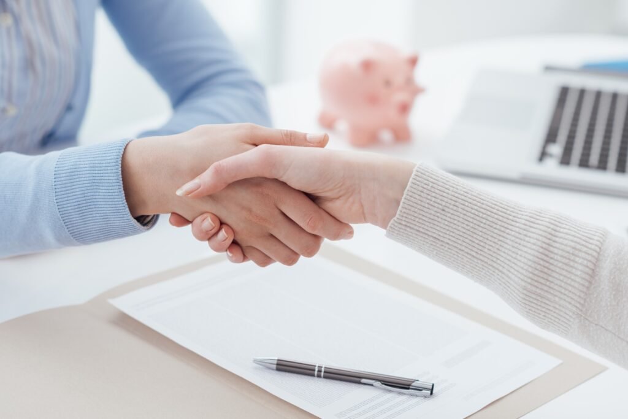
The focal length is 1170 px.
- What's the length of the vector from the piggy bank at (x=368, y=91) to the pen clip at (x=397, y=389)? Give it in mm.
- Approximately 427mm.
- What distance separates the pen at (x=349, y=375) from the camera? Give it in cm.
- Approximately 80.6cm.
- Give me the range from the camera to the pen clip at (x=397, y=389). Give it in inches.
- Approximately 31.4in.
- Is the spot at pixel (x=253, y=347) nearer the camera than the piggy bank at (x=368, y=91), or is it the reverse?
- The spot at pixel (x=253, y=347).
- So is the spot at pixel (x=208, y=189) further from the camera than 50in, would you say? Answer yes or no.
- No.
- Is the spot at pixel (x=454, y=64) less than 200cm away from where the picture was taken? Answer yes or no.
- Yes.
